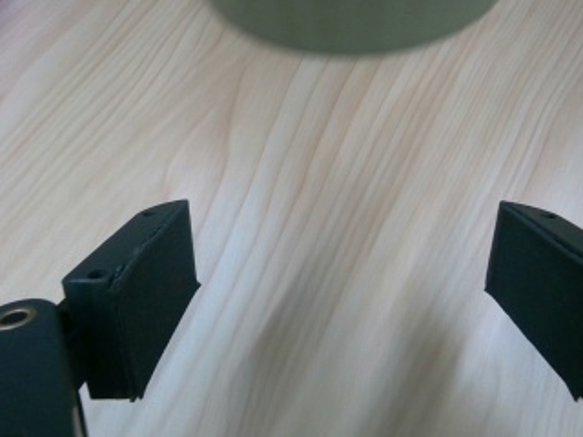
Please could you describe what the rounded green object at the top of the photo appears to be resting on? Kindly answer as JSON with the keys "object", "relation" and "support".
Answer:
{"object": "rounded green object", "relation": "on", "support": "light wood-grain surface"}
From the camera's point of view, which is nearer: the surface at (x=509, y=365) or the surface at (x=228, y=241)?
Answer:
the surface at (x=509, y=365)
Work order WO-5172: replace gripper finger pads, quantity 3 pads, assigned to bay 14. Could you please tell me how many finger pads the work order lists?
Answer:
3 pads
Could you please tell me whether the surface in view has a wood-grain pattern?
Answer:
Yes, it does.
Seen from the camera, which is farther off, the point @ (x=352, y=22) or the surface at (x=277, y=277)?
Answer:
the point @ (x=352, y=22)
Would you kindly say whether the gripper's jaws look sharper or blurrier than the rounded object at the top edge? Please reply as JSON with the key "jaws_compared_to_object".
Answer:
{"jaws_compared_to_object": "sharper"}
